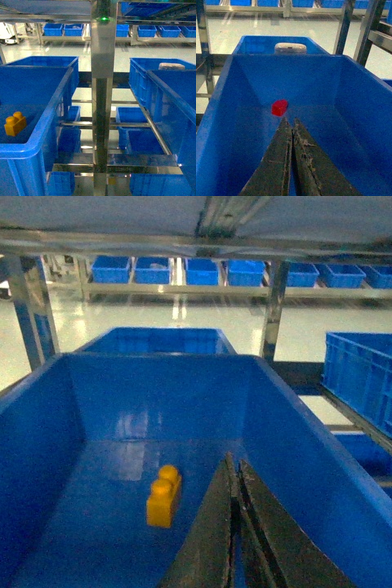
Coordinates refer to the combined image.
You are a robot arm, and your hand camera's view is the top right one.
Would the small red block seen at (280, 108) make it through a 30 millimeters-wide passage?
no
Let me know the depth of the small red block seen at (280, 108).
approx. 61.7 centimeters
